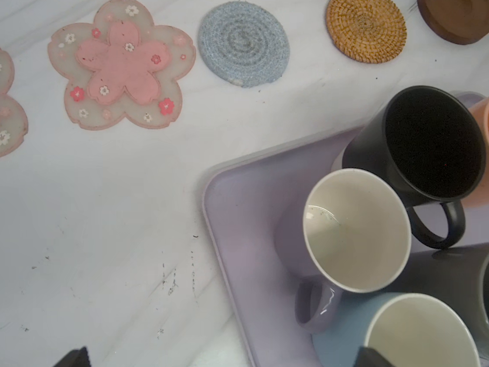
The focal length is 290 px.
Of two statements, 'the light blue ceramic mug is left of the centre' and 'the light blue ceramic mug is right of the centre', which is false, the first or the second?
The first.
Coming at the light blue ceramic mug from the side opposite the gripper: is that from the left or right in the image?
Right.
